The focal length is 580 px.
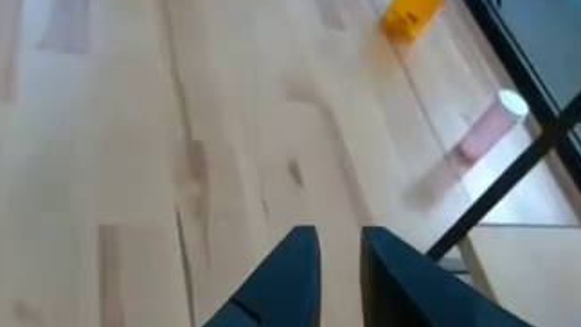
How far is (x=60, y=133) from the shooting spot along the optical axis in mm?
338

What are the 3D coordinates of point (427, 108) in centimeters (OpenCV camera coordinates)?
(11.6, -4.7, 49.8)

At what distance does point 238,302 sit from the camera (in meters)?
0.075

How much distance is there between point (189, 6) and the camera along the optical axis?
1.509 feet

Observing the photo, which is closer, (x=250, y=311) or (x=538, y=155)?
(x=250, y=311)

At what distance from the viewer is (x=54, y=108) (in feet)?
1.142

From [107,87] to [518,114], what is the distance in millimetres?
293

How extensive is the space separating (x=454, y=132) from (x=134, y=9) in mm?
274

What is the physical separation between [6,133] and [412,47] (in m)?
0.366

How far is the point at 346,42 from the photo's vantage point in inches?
20.28

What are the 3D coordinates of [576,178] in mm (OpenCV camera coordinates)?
(254, 14, 515)

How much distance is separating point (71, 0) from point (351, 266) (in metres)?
0.266

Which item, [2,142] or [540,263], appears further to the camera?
[540,263]

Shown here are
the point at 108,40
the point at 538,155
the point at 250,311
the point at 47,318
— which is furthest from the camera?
the point at 108,40

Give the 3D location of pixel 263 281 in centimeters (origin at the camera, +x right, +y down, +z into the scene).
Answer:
(-0.4, 1.6, 8.1)

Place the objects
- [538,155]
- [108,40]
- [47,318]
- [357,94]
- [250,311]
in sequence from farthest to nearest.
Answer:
[357,94]
[108,40]
[538,155]
[47,318]
[250,311]

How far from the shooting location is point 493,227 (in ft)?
1.191

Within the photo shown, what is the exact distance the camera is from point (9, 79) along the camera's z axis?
349mm

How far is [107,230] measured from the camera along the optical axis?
0.311 meters

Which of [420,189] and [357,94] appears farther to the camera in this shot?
[357,94]

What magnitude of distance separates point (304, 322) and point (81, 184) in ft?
0.915

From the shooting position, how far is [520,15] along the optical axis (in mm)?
2859

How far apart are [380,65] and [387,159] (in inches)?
4.43
